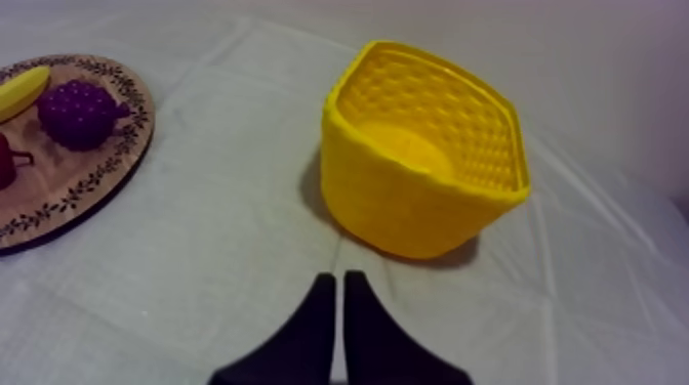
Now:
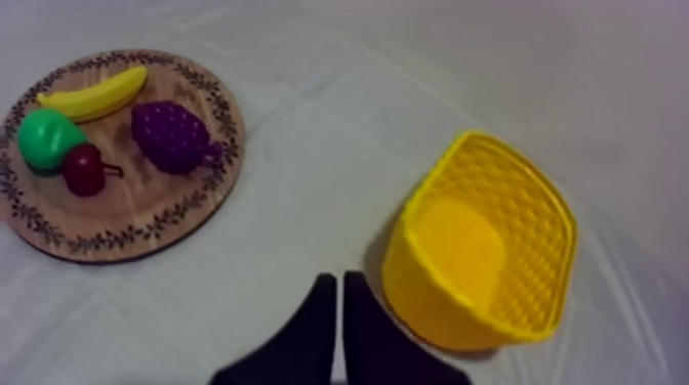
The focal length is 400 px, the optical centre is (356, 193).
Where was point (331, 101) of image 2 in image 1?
[235, 65]
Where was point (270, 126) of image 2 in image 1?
[177, 93]
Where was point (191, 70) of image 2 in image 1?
[92, 62]
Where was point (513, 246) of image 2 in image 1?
[455, 153]
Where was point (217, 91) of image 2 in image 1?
[121, 73]
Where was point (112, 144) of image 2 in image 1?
[21, 139]
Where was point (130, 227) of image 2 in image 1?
[45, 205]
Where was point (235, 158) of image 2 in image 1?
[145, 122]
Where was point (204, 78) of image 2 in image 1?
[106, 65]
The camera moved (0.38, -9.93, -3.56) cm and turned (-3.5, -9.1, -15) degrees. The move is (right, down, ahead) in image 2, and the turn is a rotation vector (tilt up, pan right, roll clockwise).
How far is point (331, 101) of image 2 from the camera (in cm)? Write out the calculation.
Same point in image 1: (235, 65)
Lens distortion: too large to triangulate
Depth by eye ~ 51.9 cm
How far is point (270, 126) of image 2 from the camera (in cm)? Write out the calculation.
Same point in image 1: (177, 93)
Lens distortion: too large to triangulate
Depth by eye ~ 46.0 cm
